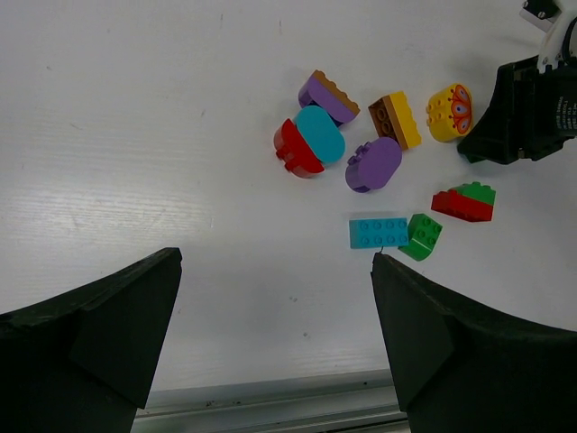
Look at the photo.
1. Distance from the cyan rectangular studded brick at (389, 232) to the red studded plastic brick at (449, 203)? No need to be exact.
3 inches
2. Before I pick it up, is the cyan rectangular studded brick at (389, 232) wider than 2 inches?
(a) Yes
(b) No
b
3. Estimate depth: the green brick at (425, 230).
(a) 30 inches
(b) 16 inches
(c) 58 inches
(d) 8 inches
b
